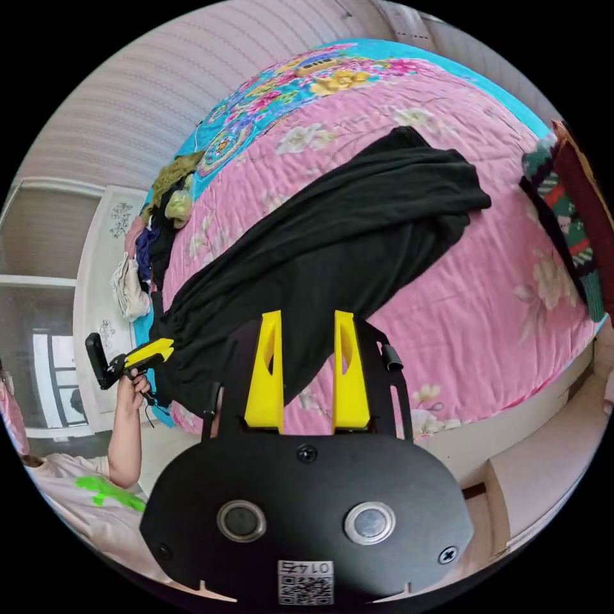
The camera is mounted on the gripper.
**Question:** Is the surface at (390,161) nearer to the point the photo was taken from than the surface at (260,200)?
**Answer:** yep

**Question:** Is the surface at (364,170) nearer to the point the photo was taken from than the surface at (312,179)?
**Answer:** yep

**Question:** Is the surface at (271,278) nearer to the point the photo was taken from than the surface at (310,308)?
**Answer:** nope

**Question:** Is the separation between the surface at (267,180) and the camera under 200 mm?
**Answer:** nope

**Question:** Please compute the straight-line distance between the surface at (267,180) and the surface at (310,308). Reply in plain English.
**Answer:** About 420 mm, straight-line.

